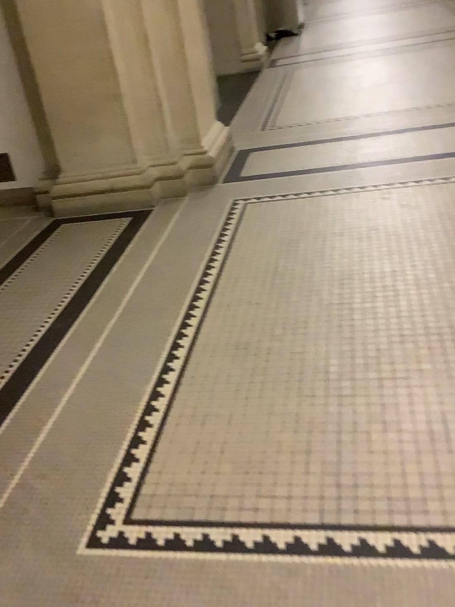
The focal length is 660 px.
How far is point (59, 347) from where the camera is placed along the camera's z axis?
2.79 m

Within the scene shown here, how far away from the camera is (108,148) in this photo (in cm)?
423

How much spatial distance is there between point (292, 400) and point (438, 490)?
1.89ft

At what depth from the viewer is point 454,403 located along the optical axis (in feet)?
6.87

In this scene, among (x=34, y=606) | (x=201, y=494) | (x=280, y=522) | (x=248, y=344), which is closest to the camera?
(x=34, y=606)

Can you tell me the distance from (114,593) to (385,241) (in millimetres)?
2121

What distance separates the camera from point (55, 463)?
7.00ft

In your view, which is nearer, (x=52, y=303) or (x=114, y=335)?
(x=114, y=335)

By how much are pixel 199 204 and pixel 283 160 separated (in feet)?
2.68

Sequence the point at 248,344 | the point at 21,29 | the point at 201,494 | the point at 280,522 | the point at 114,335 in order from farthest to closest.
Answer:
the point at 21,29 > the point at 114,335 > the point at 248,344 > the point at 201,494 > the point at 280,522

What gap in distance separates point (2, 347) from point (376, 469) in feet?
5.68

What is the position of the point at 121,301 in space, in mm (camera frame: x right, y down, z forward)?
(-500, -12, 3088)

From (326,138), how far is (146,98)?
4.68ft

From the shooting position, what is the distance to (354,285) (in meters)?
2.87

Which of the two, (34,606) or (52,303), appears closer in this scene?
(34,606)

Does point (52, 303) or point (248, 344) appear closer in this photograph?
point (248, 344)

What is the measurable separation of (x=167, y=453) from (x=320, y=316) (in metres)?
0.91

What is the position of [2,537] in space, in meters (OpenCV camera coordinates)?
(-0.63, 0.66, 1.88)

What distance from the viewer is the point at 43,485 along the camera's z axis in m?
2.05

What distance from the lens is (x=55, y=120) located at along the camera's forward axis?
13.7 feet

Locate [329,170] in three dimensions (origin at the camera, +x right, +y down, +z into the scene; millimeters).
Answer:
(672, -875, 4304)

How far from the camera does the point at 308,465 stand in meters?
1.96

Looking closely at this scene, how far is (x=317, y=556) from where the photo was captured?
5.53 feet
